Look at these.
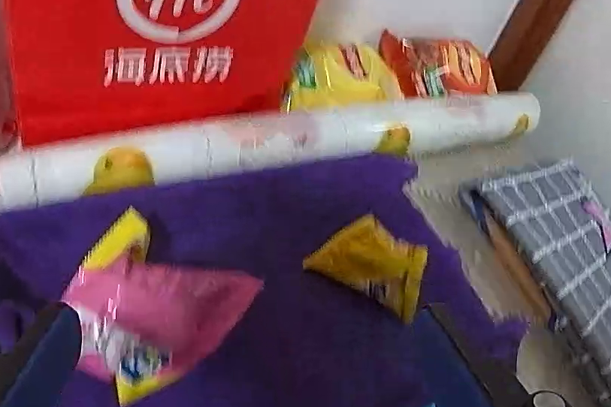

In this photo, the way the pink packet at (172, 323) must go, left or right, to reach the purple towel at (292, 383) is right.
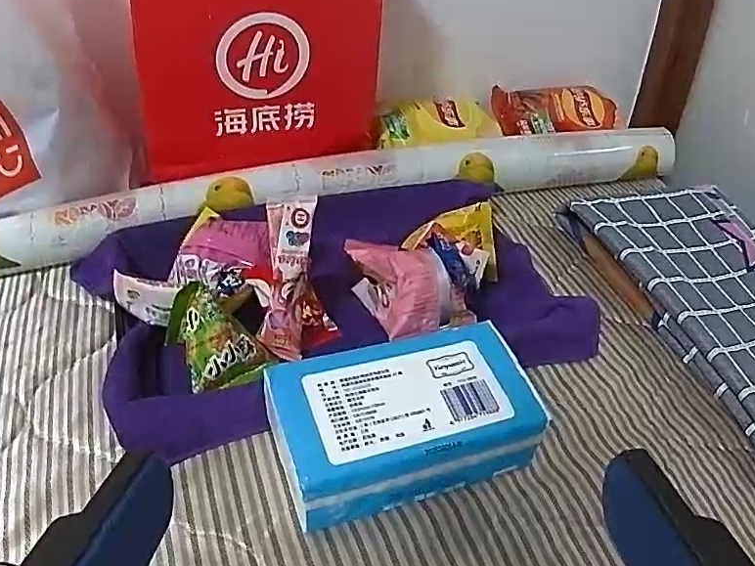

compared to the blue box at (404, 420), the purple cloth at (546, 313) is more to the right in this shot.
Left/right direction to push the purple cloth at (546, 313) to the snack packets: left.
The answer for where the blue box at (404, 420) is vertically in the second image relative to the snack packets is down.
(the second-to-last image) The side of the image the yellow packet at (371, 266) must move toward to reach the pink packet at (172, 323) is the left.
